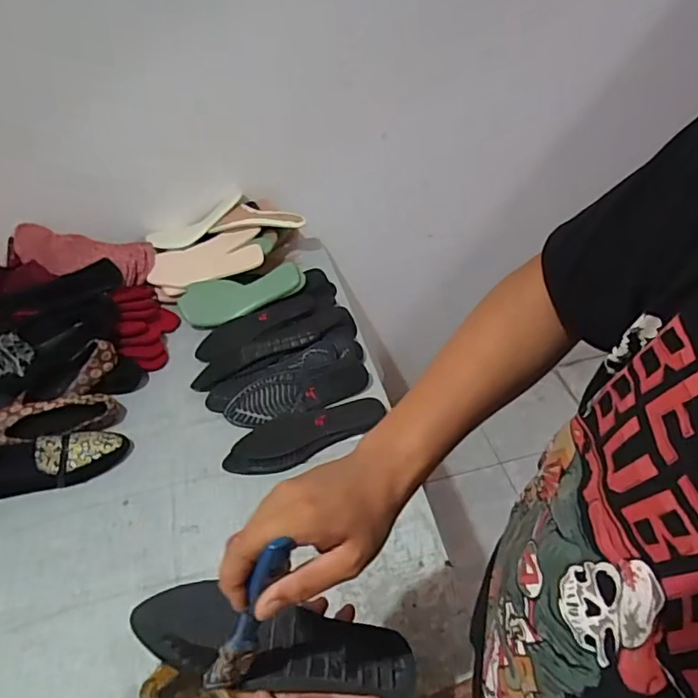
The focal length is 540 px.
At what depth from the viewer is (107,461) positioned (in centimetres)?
87.1

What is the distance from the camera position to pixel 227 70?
84.8 cm

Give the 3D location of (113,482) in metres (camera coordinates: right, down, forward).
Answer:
(-0.373, 0.212, 0.856)

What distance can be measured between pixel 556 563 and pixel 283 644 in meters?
0.237

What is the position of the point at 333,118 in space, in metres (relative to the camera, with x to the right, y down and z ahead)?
(-0.031, -0.460, 1.078)

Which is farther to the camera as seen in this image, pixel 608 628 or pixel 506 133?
pixel 506 133

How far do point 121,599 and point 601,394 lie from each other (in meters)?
0.686

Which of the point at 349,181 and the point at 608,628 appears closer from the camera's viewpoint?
the point at 608,628

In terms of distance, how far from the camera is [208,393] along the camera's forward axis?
3.138ft

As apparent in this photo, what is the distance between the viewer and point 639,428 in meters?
0.267

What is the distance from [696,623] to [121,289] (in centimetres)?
104.6

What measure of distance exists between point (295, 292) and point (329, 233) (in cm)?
36.5

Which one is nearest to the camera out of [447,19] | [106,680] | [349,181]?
[106,680]

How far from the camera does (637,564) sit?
0.271 m

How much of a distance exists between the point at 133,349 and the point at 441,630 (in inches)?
28.21

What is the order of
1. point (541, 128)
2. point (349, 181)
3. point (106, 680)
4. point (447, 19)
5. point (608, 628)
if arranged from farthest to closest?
1. point (541, 128)
2. point (349, 181)
3. point (447, 19)
4. point (106, 680)
5. point (608, 628)

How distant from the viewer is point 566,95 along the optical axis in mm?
1362

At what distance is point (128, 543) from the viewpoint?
777mm

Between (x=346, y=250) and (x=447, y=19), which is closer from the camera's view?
(x=447, y=19)

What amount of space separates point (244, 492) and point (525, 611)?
0.558 metres

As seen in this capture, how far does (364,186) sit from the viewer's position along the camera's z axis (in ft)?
4.326

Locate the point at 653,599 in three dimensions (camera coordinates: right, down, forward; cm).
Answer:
(14.4, 11.8, 25.5)

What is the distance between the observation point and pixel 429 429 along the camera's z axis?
0.412 m
